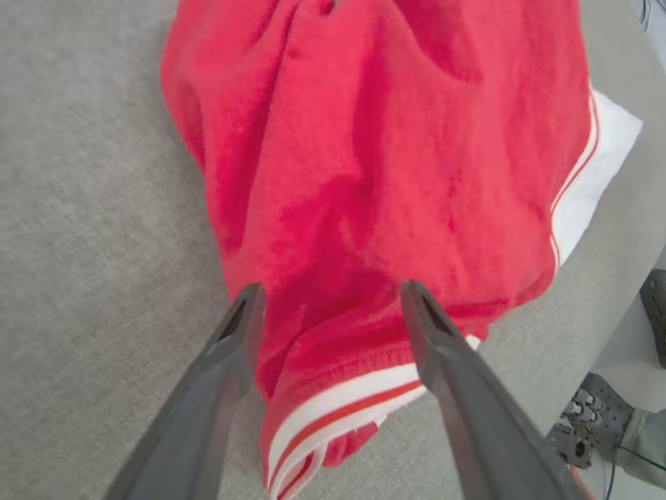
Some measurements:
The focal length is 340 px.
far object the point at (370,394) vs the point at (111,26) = point at (111,26)
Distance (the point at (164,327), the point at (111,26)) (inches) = 5.0
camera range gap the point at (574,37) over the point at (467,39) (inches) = 1.1
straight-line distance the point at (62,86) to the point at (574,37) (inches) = 8.9
